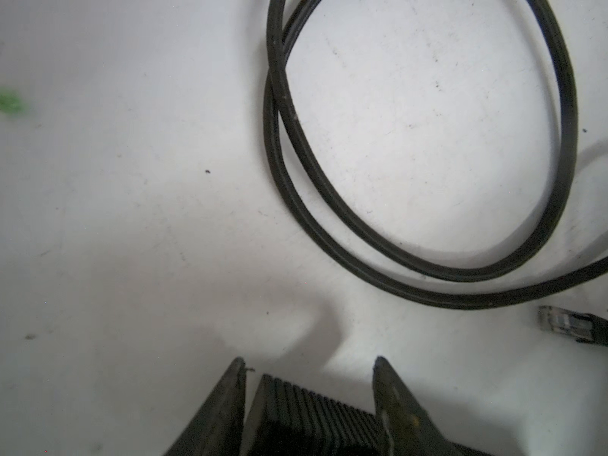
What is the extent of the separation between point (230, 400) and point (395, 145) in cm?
11.7

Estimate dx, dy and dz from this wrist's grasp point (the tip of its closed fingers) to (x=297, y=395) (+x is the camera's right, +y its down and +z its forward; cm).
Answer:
(-0.3, 1.1, 0.4)

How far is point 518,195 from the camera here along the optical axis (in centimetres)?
13.5

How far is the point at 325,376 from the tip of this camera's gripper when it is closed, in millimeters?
20

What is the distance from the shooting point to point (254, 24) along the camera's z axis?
0.116 m

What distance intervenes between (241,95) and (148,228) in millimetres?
65

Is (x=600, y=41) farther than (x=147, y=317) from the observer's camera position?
Yes

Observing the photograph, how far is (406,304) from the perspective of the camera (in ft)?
0.389

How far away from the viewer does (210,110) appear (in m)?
0.109

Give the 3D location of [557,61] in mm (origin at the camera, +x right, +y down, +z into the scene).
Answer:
(140, -86, 137)

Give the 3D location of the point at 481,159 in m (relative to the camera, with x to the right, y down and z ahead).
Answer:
(0.094, -0.034, 0.132)

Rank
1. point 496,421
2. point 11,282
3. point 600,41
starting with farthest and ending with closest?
point 600,41 → point 496,421 → point 11,282

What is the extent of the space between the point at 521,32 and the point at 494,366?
0.175 meters

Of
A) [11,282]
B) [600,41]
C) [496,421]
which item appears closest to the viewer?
[11,282]

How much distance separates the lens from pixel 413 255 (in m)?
0.112

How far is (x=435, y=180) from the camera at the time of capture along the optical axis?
0.414 ft

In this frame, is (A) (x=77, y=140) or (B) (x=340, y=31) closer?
(A) (x=77, y=140)

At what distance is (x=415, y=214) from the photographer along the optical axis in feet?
0.402

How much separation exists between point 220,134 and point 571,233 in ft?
0.629

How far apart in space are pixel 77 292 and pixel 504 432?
0.195m

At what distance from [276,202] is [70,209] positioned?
77 millimetres

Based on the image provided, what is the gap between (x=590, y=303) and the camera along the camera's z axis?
0.139 metres

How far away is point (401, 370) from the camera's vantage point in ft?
0.381

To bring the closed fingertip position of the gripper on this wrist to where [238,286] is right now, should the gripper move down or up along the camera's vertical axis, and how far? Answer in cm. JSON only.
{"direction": "up", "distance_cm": 2.7}

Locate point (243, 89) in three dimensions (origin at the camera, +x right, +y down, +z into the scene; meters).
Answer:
(-0.027, -0.057, 0.112)

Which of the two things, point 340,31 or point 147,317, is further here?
point 340,31

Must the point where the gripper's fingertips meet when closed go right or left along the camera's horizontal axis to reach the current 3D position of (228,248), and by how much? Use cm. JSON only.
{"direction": "left", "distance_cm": 3.2}
